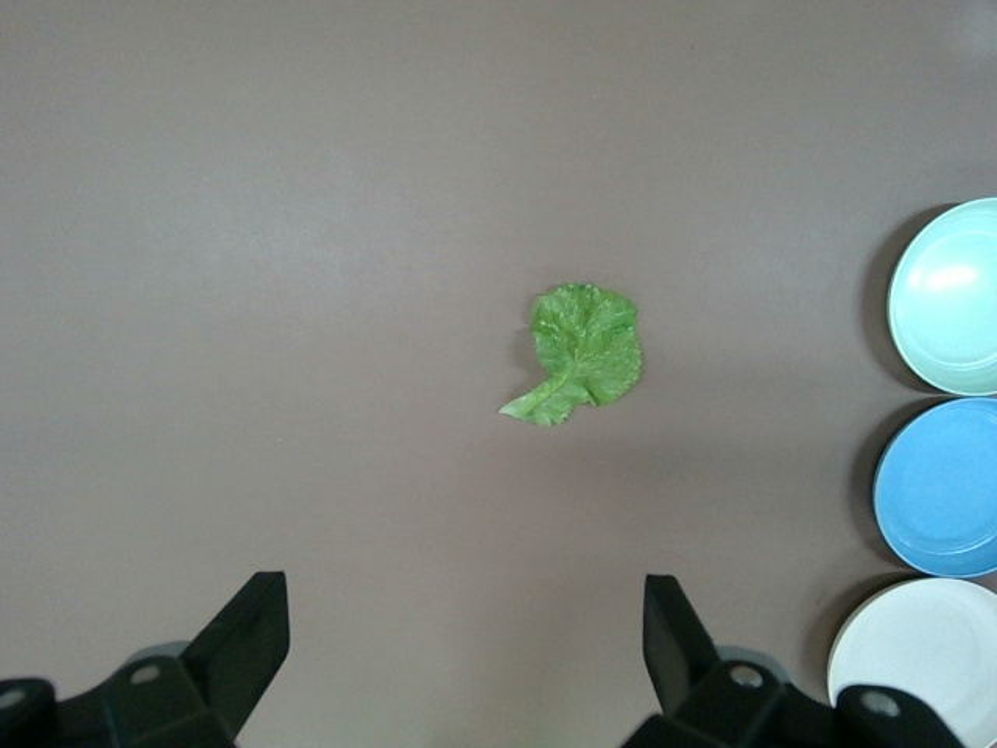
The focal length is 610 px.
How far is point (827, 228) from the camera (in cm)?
61.8
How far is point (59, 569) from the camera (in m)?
0.653
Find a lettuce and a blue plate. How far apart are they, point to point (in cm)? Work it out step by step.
Lettuce: at (583, 326), depth ≈ 61.5 cm
Blue plate: at (937, 476), depth ≈ 65.2 cm
Difference across the image ≈ 42.3 cm
Depth difference = 65.2 - 61.5 = 3.7 cm
Distance = √(difference across the image² + depth difference²) = √(42.3² + 3.7²) = 42.5 cm
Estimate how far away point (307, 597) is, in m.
0.664
